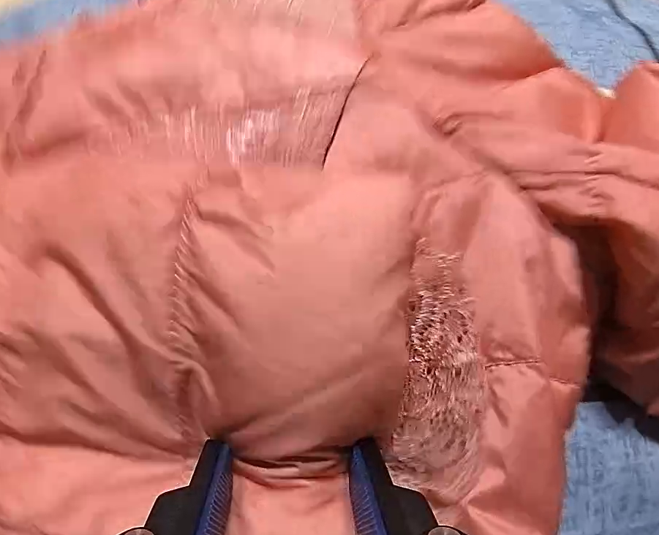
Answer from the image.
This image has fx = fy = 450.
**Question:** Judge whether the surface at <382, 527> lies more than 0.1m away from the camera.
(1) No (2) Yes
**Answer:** 1

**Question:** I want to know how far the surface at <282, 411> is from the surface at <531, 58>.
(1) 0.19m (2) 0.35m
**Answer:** 1

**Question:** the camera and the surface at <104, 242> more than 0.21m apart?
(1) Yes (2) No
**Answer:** 2

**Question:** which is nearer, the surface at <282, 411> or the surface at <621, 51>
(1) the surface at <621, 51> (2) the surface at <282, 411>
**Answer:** 2

